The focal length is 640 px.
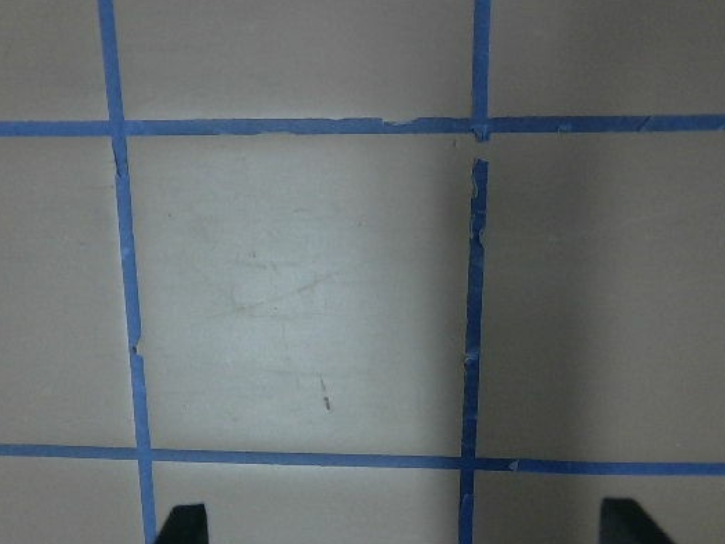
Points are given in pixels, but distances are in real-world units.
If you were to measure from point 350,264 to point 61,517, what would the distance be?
1.001 feet

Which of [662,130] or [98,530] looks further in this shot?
[98,530]

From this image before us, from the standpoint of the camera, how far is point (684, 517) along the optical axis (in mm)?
467

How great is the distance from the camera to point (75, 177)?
1.428ft

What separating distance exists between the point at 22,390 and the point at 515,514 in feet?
1.239

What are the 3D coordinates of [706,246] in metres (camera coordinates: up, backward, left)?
(0.017, -0.425, -0.225)

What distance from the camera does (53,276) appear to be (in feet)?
1.478

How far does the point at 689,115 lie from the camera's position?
0.408 meters

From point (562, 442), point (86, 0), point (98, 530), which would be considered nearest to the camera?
point (86, 0)

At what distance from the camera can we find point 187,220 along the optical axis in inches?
17.23

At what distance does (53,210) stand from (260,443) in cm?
22.2

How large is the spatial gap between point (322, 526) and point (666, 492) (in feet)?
0.830

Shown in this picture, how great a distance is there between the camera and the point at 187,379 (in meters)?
0.462

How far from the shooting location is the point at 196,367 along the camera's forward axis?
1.509ft

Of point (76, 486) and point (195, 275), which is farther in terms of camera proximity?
point (76, 486)

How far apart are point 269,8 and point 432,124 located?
12.6 cm

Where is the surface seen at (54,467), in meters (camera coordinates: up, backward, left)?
(-0.150, -0.483, 0.236)

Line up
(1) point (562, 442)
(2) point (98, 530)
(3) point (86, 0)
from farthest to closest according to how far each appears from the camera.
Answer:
(2) point (98, 530) → (1) point (562, 442) → (3) point (86, 0)

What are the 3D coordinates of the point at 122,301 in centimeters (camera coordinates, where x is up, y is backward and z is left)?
(-2.1, -45.2, 17.1)

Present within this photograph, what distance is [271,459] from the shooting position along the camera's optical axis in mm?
473

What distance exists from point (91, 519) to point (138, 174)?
27.2 cm

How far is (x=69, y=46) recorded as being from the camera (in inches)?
16.42
